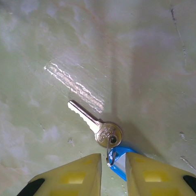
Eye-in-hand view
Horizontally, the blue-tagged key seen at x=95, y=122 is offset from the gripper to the left.
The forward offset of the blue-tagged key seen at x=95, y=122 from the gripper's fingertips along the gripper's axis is 0.019 meters.
